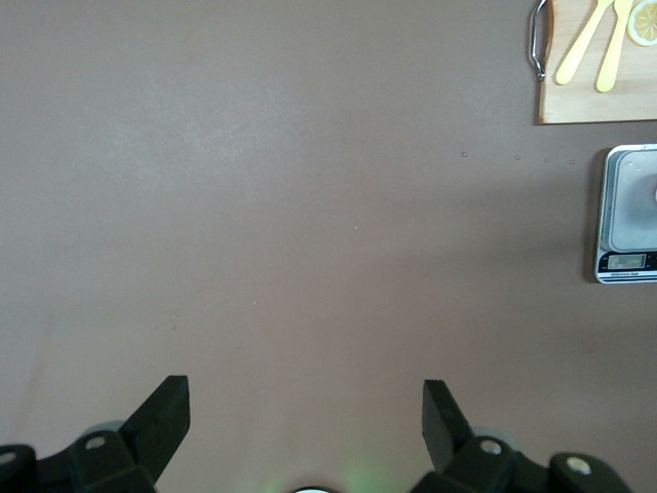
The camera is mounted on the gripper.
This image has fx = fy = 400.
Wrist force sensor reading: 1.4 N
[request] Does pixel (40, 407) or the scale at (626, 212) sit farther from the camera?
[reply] pixel (40, 407)
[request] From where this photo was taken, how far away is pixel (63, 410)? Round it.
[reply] about 68 cm
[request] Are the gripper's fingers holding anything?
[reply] No, they're empty.
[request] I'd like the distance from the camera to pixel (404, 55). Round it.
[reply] about 55 cm
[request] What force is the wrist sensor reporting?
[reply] 1.4 N
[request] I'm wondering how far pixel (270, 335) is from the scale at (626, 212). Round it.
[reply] about 56 cm
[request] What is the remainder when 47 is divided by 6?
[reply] It's 5.
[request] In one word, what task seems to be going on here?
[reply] Weighing
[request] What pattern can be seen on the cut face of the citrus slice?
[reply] It has pale lines spreading out from the middle between yellow segments.
